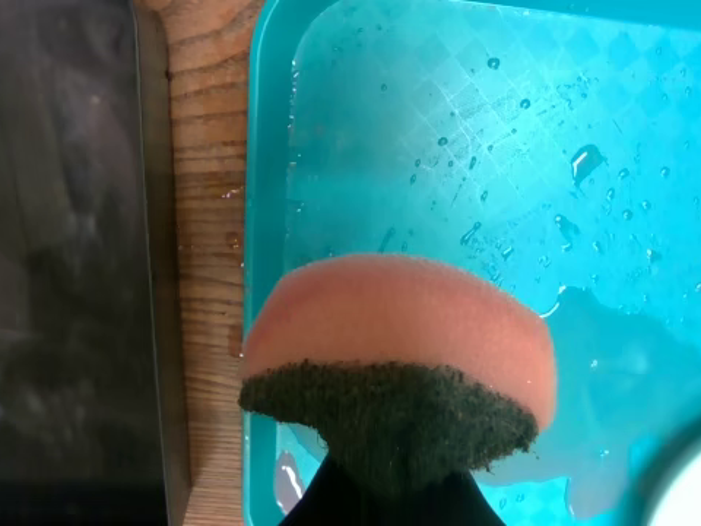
camera to the spot at (583,284) distance pls
No need to be exact.
Answer:
216 mm
How much distance separates the camera from the spot at (272,234)? No need to be exact.
Answer:
213 mm
the depth at the spot at (86,458)? No need to be exact.
Answer:
253 mm
The spot at (419,22) is how far from the camera? No need to be exact.
Answer:
192 mm
Looking at this photo, what's the depth of the spot at (558,322)? No need to be exact.
Answer:
222 mm
The spot at (614,325) — depth? No need to be exact.
Answer:
221 mm
So how far away from us is the spot at (209,120) in this picture? No need to be exact.
Answer:
210 mm
What's the length of the vector from the spot at (558,322) to the spot at (272,234)? No need to be exact.
Answer:
141 mm
